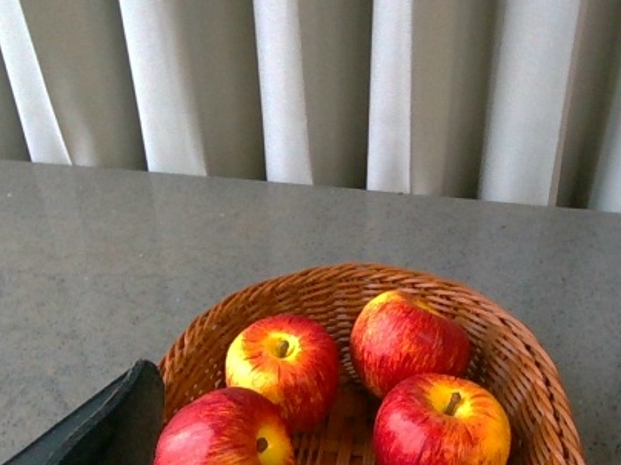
How far is pixel 483,212 from where the picture was taken? Give it in centimetres. Leave out the unit.
66.7
Taking depth into account, what's the distance between pixel 337,74 and pixel 483,212? Give it in centimetres. Leave out the unit.
21.9
Camera distance of pixel 515,126? Give it in centimetres. Leave out the unit.
63.6
what depth is pixel 337,74 at
Give it in centimetres. Leave out the unit.
66.7
How far is it from pixel 532,60 over to pixel 83,455? Give it in centimetres. Leave out the unit.
60.7
